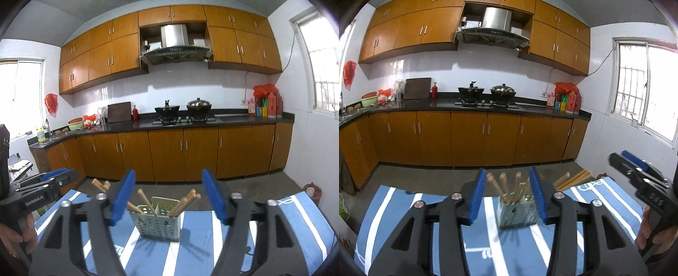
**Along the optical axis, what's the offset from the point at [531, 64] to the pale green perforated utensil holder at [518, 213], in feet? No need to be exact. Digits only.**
-5

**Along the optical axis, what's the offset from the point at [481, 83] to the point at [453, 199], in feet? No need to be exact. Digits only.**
-5

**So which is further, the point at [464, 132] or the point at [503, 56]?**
point at [503, 56]

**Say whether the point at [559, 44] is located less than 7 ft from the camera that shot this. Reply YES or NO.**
YES

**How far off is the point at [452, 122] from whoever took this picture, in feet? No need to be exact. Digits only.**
4

